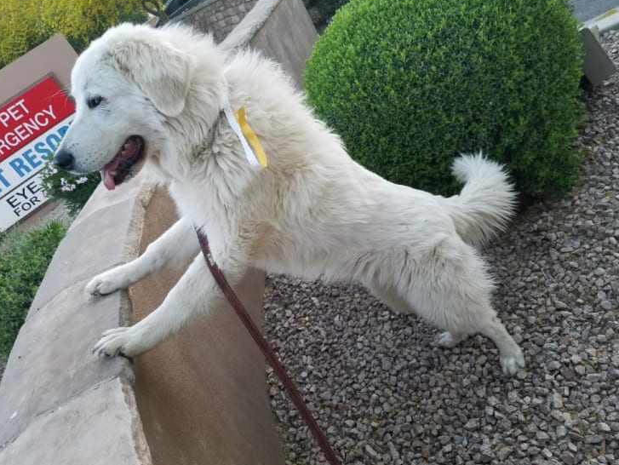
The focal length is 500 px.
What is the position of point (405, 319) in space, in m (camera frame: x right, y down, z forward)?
(0.61, 0.55, 3.16)

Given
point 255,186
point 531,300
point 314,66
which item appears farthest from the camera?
point 314,66

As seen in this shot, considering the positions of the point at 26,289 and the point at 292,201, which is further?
the point at 26,289

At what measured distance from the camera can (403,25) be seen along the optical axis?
3034mm

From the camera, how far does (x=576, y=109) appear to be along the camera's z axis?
3244 mm

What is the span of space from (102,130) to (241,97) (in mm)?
622

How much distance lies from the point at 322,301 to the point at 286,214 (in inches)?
54.2

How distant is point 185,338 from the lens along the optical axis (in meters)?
2.41

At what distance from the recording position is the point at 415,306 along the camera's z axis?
2568 mm

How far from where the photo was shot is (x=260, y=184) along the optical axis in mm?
2222

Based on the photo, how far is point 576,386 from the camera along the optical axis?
93.8 inches

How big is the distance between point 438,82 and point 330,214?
3.88 ft

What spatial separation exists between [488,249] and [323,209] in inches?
58.4

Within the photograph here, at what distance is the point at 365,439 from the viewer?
2590 mm

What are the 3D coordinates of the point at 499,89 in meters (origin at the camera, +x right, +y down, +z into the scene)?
(1.10, -0.83, 2.89)

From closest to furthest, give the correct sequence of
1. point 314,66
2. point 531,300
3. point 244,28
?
point 531,300, point 314,66, point 244,28

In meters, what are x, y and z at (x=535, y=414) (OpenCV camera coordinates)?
(1.07, 0.86, 2.36)

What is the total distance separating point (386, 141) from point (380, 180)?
2.04ft

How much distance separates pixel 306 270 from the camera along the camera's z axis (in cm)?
252

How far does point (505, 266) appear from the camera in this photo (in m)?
3.14

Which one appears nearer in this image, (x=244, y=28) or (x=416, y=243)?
(x=416, y=243)

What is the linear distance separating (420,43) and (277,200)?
143 centimetres
